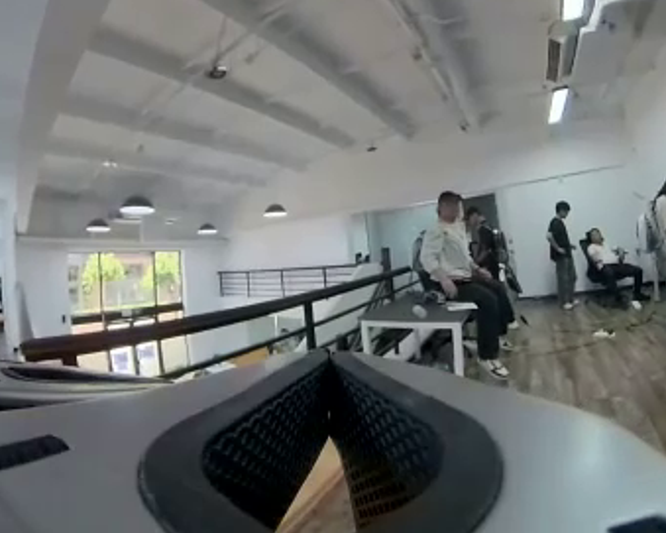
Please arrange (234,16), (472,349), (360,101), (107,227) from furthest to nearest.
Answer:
(107,227) > (360,101) > (472,349) > (234,16)

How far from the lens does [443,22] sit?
2.231m

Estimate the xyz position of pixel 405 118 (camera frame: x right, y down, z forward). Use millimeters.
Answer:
(1416, -2778, 5084)

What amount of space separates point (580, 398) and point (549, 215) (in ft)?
12.966

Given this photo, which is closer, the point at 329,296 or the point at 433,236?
the point at 329,296

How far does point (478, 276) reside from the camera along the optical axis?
8.260 ft

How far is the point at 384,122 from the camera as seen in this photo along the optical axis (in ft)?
15.393

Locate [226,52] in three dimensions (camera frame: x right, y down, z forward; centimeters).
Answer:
(-93.2, -180.9, 203.1)

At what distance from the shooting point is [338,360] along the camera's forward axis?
10.7cm

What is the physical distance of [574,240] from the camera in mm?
4363

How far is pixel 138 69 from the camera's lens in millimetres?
2589

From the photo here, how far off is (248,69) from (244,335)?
189.20 inches

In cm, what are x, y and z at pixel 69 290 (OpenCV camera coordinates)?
(-582.0, 77.4, 537.8)

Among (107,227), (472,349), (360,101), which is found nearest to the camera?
(472,349)

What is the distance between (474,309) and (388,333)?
50.33 inches

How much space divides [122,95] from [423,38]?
12.809 feet

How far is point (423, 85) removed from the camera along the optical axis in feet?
12.477

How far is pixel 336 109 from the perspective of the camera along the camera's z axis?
4.485m

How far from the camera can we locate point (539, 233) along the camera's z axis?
472.6cm

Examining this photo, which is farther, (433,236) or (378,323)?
(433,236)

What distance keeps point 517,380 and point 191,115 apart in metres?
5.376

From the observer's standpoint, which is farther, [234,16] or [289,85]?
[289,85]

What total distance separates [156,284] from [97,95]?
4643 mm
